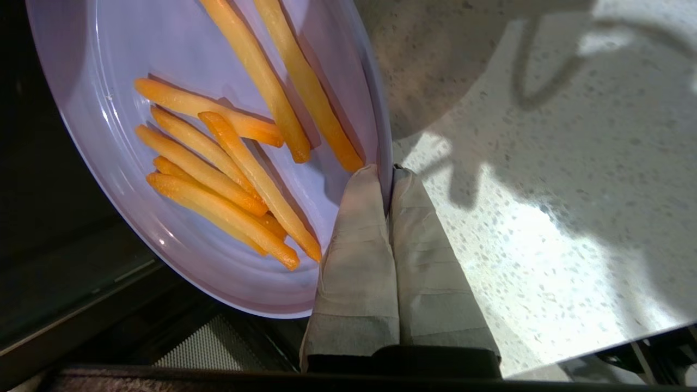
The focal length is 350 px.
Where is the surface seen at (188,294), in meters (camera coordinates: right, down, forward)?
(-0.131, 0.078, 0.279)

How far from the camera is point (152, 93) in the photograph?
0.569ft

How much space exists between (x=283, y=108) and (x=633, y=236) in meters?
0.166

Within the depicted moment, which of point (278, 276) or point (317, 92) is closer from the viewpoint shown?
point (317, 92)

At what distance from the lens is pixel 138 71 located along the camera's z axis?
0.583ft

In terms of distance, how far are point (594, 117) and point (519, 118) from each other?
0.102ft

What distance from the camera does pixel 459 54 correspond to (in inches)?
7.11

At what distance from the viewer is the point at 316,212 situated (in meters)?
0.160

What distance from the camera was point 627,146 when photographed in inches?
5.74

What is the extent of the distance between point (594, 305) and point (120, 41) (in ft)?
0.917

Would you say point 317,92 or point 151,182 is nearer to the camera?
point 317,92

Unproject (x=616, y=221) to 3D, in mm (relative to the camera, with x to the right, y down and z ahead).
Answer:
(123, 12, 159)

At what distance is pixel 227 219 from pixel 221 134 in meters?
0.041

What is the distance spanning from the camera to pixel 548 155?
16.6 cm

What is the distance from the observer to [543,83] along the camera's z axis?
159 millimetres

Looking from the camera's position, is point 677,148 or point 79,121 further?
point 79,121

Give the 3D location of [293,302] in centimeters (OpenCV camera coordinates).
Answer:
(-2.8, 5.1, 17.0)

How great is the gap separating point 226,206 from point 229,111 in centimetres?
4.5

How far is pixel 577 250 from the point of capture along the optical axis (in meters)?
0.174

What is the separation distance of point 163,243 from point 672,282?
10.31 inches

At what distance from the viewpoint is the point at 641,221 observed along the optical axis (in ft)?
0.505
